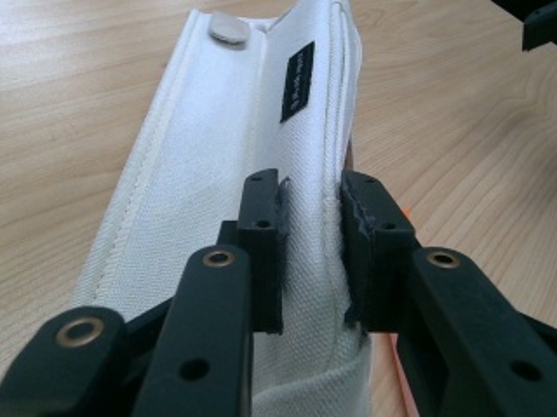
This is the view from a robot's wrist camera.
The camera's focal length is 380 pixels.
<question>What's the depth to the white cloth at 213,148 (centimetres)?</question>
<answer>19.9 centimeters</answer>
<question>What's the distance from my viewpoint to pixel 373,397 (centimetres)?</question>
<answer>15.5 centimeters</answer>
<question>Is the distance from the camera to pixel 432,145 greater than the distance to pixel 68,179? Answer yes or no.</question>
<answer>yes</answer>
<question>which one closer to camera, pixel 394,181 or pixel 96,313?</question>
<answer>pixel 96,313</answer>
